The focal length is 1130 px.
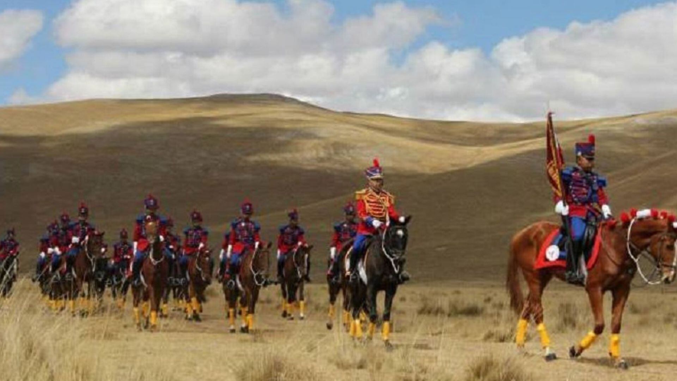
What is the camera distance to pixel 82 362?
10.2 meters

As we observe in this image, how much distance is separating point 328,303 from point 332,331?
15.7 metres

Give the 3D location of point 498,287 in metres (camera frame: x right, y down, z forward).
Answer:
(6.76, 4.09, 47.62)

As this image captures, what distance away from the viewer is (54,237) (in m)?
28.6

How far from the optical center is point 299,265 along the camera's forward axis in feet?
93.7

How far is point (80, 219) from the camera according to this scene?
27719 mm

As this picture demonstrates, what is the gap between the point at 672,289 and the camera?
46.2 m

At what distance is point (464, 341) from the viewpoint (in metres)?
20.2

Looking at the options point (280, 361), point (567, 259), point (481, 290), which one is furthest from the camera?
point (481, 290)

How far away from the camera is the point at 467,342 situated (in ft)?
65.5

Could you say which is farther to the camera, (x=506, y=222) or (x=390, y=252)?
(x=506, y=222)

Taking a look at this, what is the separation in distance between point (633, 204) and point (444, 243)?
45.3 ft

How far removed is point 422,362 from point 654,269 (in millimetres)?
3612

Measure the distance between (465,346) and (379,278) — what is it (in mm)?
1887

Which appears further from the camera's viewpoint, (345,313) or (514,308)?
(345,313)

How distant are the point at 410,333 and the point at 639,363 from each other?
7.68 m

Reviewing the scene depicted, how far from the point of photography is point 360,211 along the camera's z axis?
720 inches

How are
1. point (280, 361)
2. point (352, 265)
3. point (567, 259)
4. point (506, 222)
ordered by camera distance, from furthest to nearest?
point (506, 222), point (352, 265), point (567, 259), point (280, 361)

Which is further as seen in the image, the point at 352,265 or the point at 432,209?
the point at 432,209

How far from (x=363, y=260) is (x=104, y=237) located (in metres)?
59.7

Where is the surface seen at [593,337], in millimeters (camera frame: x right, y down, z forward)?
(3509, 2020, 15484)

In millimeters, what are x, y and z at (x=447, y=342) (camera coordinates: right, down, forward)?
(1863, 2606, 19281)

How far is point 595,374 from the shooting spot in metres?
14.3
